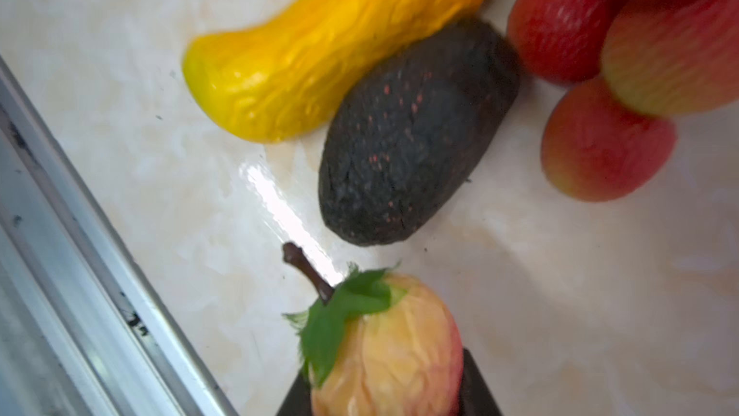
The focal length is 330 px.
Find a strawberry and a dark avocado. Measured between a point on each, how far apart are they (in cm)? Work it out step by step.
Strawberry: pixel (563, 13), depth ≈ 10.4 cm
Dark avocado: pixel (418, 118), depth ≈ 9.8 cm
Difference in the image plane ≈ 5.7 cm
Depth difference = 10.4 - 9.8 = 0.6 cm
Straight-line distance = √(difference in the image plane² + depth difference²) = √(5.7² + 0.6²) = 5.7 cm
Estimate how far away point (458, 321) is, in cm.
13.9
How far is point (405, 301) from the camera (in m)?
0.075
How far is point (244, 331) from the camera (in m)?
0.153
